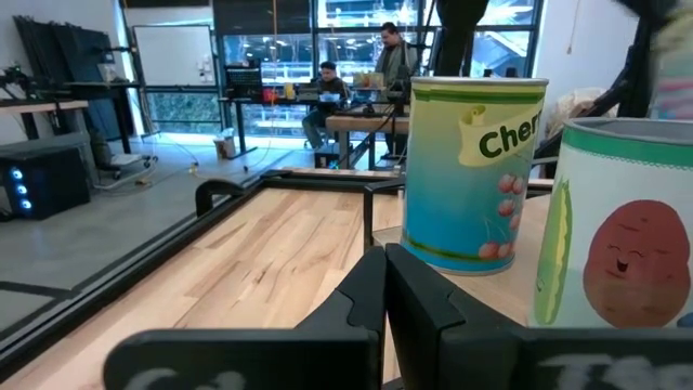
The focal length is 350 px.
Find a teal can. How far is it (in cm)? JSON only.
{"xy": [474, 115], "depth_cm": 16.0}
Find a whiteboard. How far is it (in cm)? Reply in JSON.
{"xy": [174, 47], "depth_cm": 485.8}
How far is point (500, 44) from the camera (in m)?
4.920
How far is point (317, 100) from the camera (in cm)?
443.5
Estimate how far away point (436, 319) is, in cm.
6.2
